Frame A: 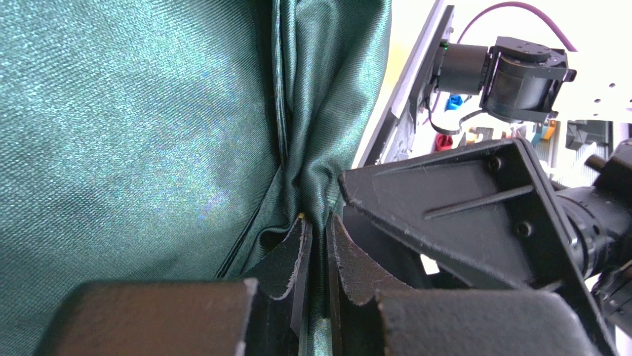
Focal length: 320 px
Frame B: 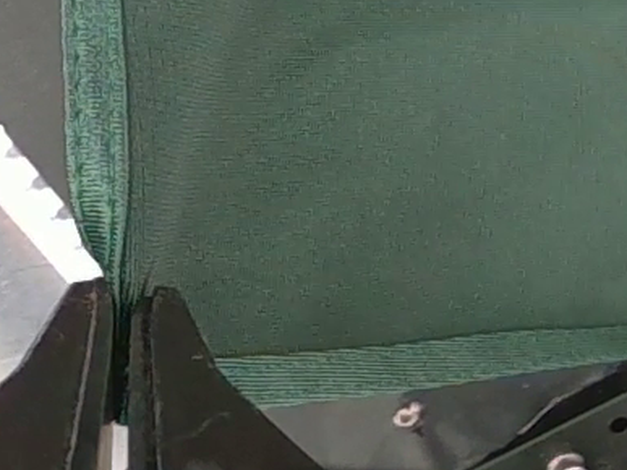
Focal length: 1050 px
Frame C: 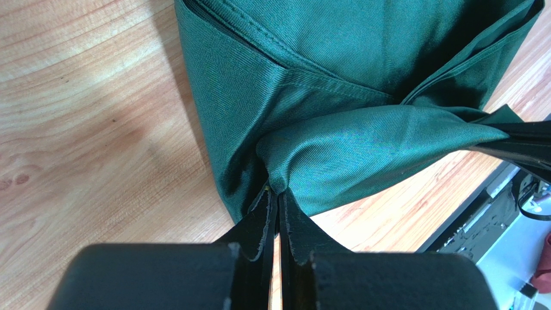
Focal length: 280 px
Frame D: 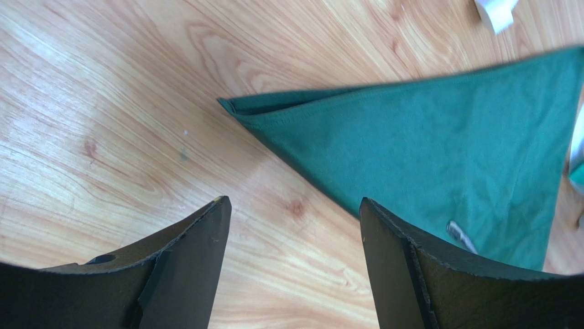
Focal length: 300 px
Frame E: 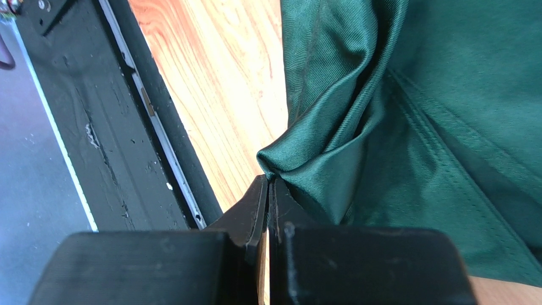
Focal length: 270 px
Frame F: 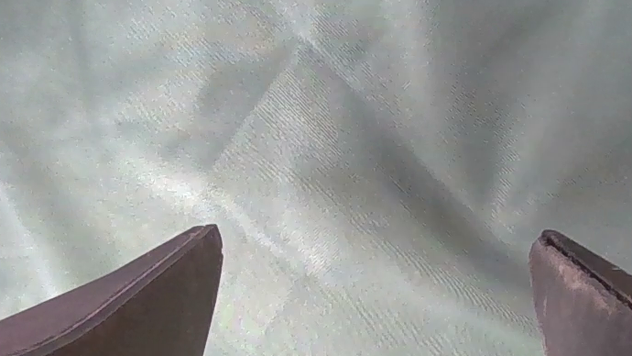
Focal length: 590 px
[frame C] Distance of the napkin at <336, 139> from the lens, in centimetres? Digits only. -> 14.1
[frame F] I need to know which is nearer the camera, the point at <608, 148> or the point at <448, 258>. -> point at <608, 148>
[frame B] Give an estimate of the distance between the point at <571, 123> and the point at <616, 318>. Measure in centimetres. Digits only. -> 6.2
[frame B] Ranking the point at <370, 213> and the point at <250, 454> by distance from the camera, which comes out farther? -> point at <370, 213>
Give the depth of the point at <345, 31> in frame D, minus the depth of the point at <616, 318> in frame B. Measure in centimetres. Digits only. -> -10.6
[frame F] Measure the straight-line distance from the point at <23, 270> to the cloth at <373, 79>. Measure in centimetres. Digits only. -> 18.3
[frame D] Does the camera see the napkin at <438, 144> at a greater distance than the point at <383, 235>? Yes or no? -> Yes.
